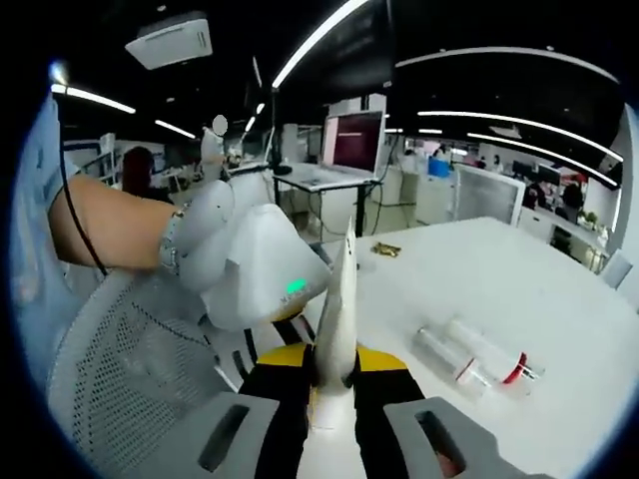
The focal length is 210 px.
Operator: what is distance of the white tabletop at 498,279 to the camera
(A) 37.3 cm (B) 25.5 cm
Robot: A
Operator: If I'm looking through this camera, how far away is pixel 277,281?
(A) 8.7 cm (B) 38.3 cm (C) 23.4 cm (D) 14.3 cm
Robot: A
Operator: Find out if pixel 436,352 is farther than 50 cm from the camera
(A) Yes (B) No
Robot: B
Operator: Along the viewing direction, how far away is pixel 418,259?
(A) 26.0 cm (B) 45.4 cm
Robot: B
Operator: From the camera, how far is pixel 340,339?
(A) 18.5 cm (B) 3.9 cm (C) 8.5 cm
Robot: C
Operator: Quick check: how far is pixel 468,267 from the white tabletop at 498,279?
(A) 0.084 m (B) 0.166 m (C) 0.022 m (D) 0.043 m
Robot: A
